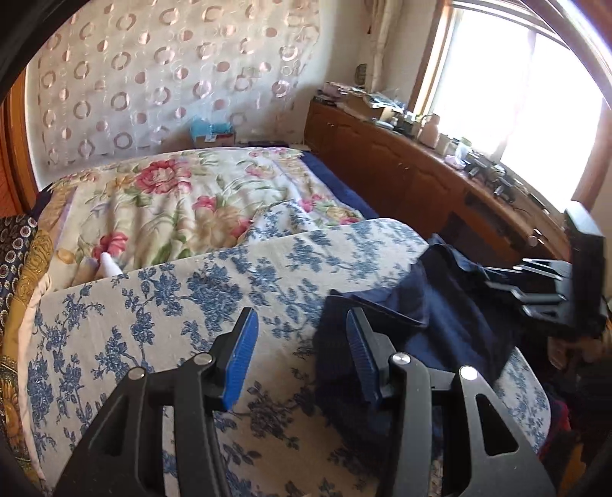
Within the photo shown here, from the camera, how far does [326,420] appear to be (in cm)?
14.4

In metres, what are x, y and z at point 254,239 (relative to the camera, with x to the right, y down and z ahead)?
(-0.130, -0.038, 0.616)

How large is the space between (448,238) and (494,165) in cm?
62.3

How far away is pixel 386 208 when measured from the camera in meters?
1.427

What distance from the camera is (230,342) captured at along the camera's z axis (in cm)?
8.5

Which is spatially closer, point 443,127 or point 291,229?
point 291,229

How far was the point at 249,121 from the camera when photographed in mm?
1628

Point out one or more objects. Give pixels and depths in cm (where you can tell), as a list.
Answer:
- floral quilt (172, 199): 71.8 cm
- bright window (516, 84)
- garment (432, 317)
- board (153, 306): 17.9 cm
- wooden cabinet (421, 180): 115.4 cm

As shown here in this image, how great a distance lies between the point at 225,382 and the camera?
0.222ft

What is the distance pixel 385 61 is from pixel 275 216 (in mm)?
1793

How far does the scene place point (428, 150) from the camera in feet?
3.788

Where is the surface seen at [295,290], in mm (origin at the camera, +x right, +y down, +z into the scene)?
(-8, 36, 230)

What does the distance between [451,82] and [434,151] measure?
682mm

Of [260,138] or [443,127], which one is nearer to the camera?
[443,127]

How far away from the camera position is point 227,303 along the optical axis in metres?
0.202

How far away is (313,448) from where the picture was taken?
12.6 centimetres

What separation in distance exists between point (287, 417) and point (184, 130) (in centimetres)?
187.9
